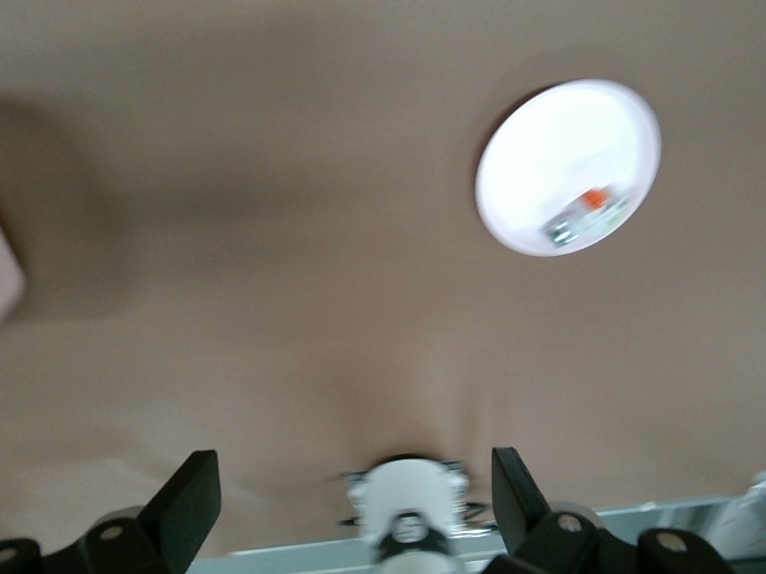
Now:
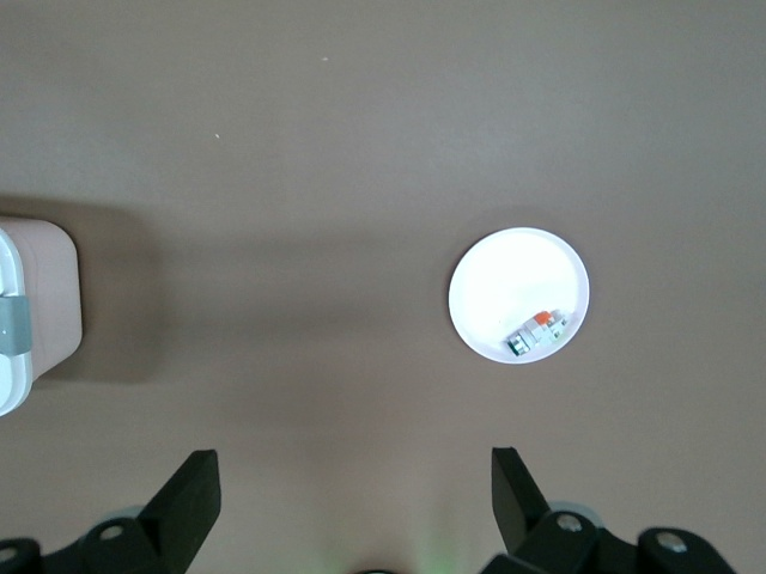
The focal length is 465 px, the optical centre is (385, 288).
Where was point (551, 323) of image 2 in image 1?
[606, 206]
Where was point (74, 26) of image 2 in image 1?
out of view
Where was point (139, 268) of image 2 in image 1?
[66, 182]
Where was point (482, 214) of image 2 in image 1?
[524, 65]
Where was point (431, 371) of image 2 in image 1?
[455, 270]
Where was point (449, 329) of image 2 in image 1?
[477, 221]
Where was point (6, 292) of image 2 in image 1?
out of view
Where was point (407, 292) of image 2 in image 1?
[424, 180]
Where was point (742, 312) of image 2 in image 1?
out of view
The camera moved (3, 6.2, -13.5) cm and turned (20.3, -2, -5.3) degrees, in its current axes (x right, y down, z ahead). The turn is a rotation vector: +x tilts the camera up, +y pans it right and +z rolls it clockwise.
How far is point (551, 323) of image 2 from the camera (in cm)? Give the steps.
Same point in image 1: (606, 206)
Lens distortion: small
With the camera's turn undone = (606, 206) rotated by (-20.3, 2, 5.3) degrees = (627, 395)
Parallax in x = 627 − 551 = 76 px
Pixels from centre = 627 − 385 = 242 px
Depth = (focal length × move right − pixels from centre × move ahead) ÷ parallax = (465 × 3 − 242 × (-13.5)) ÷ 76 = (1395 − (-3267)) ÷ 76 = 4662 ÷ 76 = 61.3 cm
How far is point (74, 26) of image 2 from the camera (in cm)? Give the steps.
Same point in image 1: out of view, so can't triangulate
Depth by eye ≈ 56.4 cm
